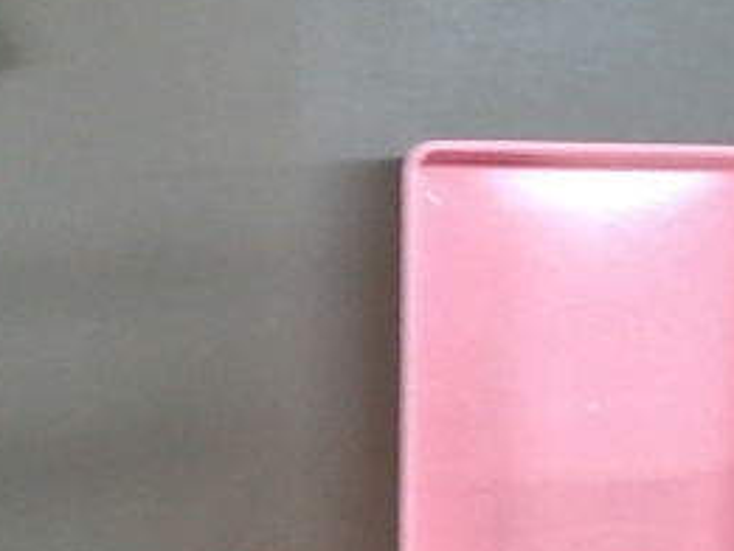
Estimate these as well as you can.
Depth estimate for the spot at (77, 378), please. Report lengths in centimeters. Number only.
64.7
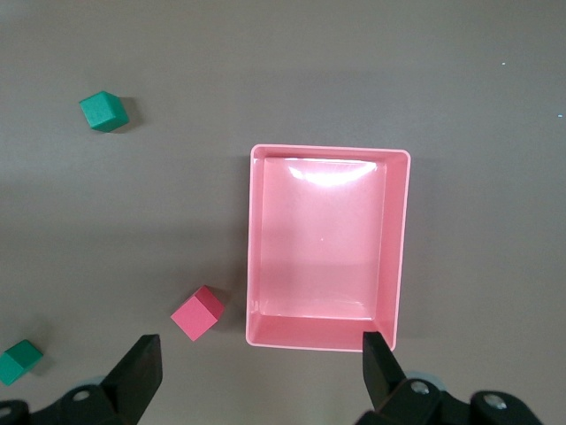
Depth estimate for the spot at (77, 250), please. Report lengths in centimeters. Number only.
65.2
